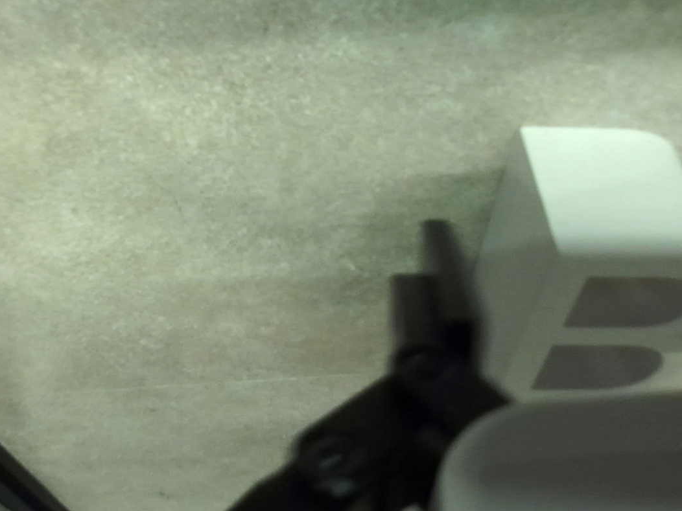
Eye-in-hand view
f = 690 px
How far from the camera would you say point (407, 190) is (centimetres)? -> 18.2 centimetres
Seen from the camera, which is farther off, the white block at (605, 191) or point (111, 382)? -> point (111, 382)
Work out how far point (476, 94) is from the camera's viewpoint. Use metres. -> 0.158 metres
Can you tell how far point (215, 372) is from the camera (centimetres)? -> 25.0 centimetres
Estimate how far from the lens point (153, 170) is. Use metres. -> 0.174 metres
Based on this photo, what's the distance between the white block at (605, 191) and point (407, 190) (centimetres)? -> 5.0 centimetres
